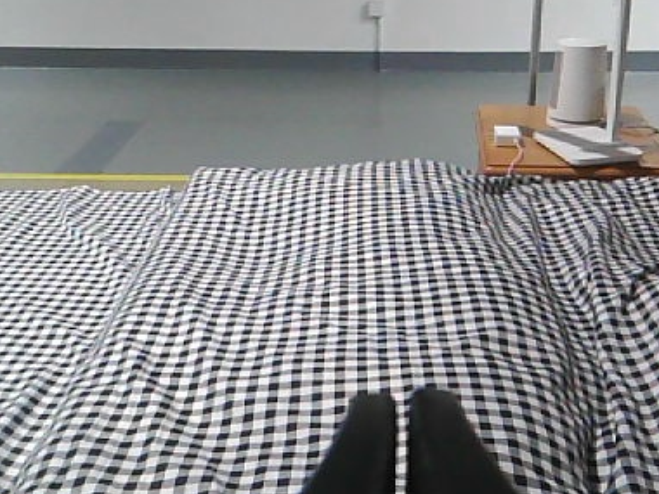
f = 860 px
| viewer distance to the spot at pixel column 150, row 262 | 1.170 meters. |
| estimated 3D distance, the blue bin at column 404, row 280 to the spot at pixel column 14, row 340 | Not visible. |
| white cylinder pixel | column 580, row 80 |
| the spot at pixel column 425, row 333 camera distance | 0.902 meters. |
